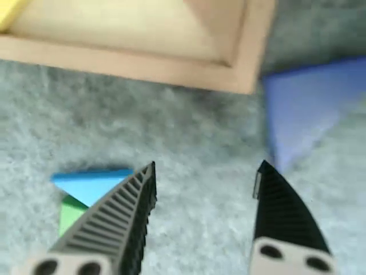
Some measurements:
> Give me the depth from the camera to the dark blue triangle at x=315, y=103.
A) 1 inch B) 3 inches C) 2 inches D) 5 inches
D) 5 inches
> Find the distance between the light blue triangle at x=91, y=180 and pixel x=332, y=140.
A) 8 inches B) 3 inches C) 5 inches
C) 5 inches
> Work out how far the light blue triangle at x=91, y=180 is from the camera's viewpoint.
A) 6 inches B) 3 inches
A) 6 inches
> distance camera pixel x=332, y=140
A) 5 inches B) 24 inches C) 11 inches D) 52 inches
A) 5 inches
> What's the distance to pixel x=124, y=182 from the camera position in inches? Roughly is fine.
4 inches
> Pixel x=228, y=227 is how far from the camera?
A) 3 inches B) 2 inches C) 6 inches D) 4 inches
C) 6 inches
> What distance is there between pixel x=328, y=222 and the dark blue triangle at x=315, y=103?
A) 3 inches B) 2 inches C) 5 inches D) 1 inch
A) 3 inches
